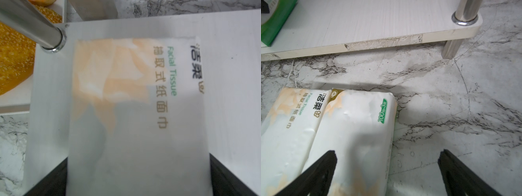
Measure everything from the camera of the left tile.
To be in line with the chrome leg at pixel (6, 4), the fingertips should slide 3.6 inches left.
Reaching the shelved white pack at pixel (138, 97) means the fingers travel 0.0 inches right, 1.9 inches up and 0.0 inches back.
The scene depth at the chrome leg at pixel (6, 4) is 3.7 inches.
